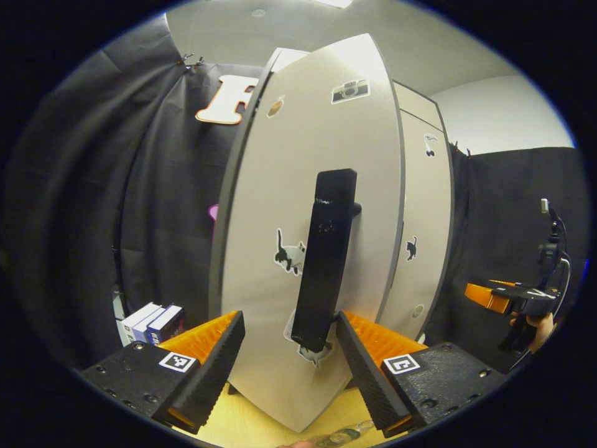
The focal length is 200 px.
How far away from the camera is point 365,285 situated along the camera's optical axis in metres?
0.13

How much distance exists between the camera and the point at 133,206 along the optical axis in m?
0.45

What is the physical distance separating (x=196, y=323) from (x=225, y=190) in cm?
61.0

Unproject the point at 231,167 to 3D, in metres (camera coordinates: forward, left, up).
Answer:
(0.272, 0.099, 0.095)

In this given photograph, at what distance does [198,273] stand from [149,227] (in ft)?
0.77

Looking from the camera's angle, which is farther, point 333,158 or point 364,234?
point 333,158

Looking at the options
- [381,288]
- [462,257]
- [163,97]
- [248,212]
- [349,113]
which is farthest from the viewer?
[462,257]

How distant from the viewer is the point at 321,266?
129 mm

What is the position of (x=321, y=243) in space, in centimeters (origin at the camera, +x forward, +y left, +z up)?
(13.1, -1.5, -1.5)

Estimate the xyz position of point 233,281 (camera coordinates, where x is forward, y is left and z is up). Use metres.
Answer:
(0.247, 0.087, -0.088)

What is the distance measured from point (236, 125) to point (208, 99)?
20.3cm

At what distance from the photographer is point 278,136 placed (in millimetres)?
224

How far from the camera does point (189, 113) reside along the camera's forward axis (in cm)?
54.2

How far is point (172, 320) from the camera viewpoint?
353 millimetres

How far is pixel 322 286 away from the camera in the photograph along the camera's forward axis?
0.416 ft

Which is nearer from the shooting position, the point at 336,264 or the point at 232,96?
the point at 336,264

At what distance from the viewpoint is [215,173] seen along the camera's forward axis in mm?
570

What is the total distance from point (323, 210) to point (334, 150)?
0.07 m

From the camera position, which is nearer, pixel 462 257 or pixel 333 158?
pixel 333 158

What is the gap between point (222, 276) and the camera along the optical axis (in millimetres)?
266

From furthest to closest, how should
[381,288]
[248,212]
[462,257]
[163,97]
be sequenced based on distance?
[462,257], [163,97], [248,212], [381,288]

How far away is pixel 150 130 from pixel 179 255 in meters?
0.49

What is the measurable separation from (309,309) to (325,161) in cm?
13.9
